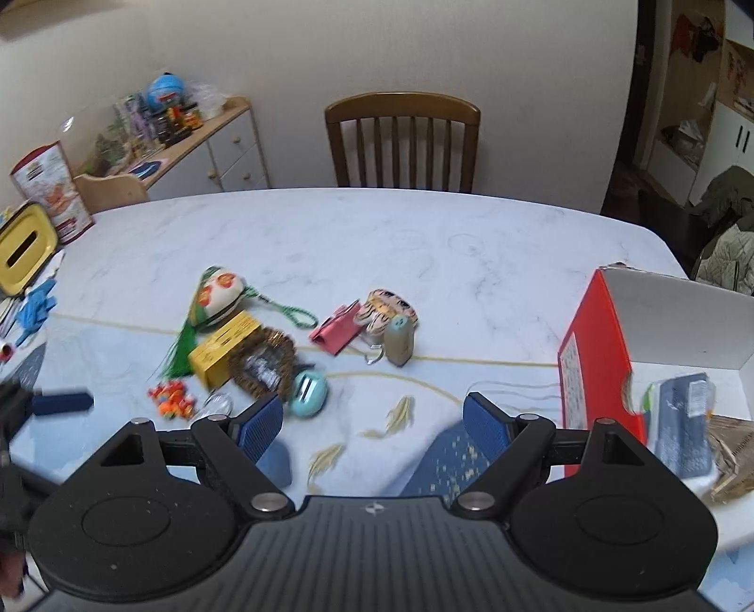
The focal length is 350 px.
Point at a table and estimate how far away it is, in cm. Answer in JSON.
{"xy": [377, 236], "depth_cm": 43.9}
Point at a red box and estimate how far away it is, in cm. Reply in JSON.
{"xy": [599, 372], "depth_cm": 20.3}
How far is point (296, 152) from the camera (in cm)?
113.6
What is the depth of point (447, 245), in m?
0.417
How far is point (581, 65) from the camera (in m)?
0.741
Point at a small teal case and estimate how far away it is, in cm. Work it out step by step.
Position in the image: (309, 393)
Edge pixels: (303, 418), (314, 370)
Size in the image = √((314 − 303)² + (418 − 370)²) = 49 px
Real size ≈ 4.1 cm
Distance = focal length × real size / size in the image = 350 × 4.1 / 49 = 29.3 cm
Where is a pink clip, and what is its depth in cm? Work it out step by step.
Position in the image: (337, 327)
Edge pixels: (319, 347), (357, 313)
Size in the image = √((357 − 319)² + (347 − 313)²) = 51 px
Real size ≈ 4.7 cm
Distance = focal length × real size / size in the image = 350 × 4.7 / 51 = 32.3 cm
